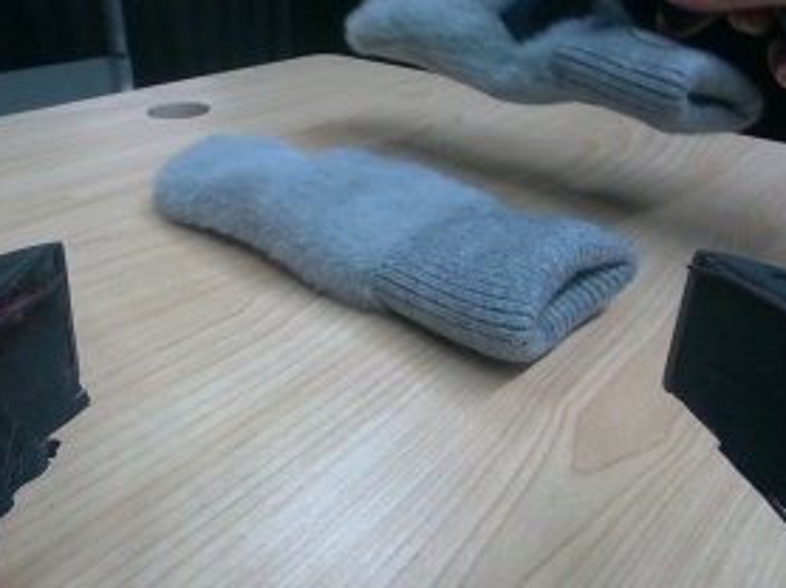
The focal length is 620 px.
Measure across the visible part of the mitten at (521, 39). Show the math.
True size ~ 20.5 cm
Endpoints: (369, 0), (761, 102)
Size in pixels = sqrt((761 - 369)**2 + (102 - 0)**2) = 405 px
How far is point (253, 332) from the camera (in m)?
0.23
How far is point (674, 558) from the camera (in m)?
0.14
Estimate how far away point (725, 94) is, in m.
0.26
